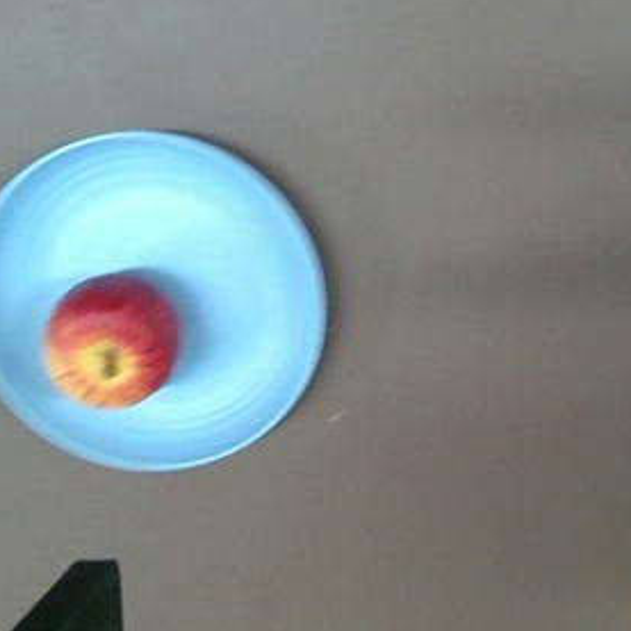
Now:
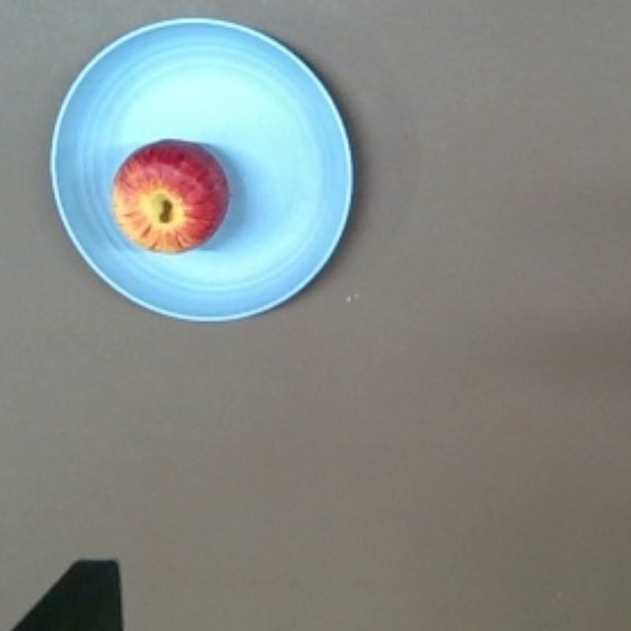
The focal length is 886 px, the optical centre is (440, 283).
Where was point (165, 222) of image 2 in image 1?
[111, 377]
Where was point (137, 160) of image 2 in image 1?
[69, 311]
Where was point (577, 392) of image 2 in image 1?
[600, 486]
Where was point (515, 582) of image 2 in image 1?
out of view
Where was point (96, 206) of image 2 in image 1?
[30, 354]
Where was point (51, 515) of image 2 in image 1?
out of view
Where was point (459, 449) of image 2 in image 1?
[476, 562]
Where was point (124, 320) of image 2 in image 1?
[81, 471]
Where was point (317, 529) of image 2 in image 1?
out of view
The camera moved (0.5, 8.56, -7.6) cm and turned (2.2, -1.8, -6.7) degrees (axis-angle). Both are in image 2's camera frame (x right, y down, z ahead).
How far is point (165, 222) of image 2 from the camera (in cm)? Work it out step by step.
Match in image 1: (111, 377)
Lens distortion: small
With the camera's turn undone = (111, 377) rotated by (-2.2, 1.8, 6.7) degrees = (130, 373)
Disparity in y = 373 - 222 = 151 px
Pixels from centre = 373 - 283 = 90 px
Depth = (focal length * move down - pixels from centre * move ahead) / disparity = (886 * 8.56 - 90 * (-7.6)) / 151 = (7584.16 - (-684)) / 151 = 8268.16 / 151 = 54.8 cm
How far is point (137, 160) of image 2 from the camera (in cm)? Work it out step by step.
Match in image 1: (69, 311)
Lens distortion: small
With the camera's turn undone = (69, 311) rotated by (-2.2, 1.8, 6.7) degrees = (98, 303)
Disparity in y = 303 - 160 = 143 px
Pixels from centre = 303 - 283 = 20 px
Depth = (focal length * move down - pixels from centre * move ahead) / disparity = (886 * 8.56 - 20 * (-7.6)) / 143 = (7584.16 - (-152)) / 143 = 7736.16 / 143 = 54.1 cm
